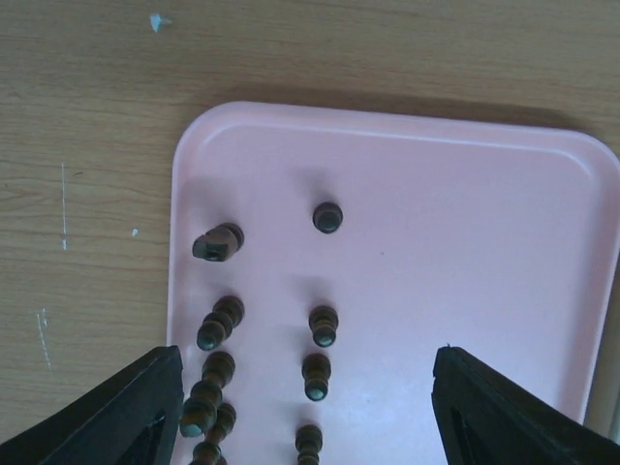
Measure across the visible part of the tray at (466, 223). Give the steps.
Actual size ≈ 22.5 cm
Edges: (169, 282), (609, 296)
Size in pixels = √((609 − 169)² + (296 − 282)²) = 440 px
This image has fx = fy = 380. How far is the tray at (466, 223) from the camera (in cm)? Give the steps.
Distance from the camera = focal length × actual size / size in pixels = 380 × 22.5 / 440 = 19.4 cm
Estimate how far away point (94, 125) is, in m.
0.196
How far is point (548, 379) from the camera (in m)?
0.204
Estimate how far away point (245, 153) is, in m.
0.192
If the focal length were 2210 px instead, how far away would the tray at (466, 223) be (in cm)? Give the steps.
Distance from the camera = focal length × actual size / size in pixels = 2210 × 22.5 / 440 = 113.0 cm
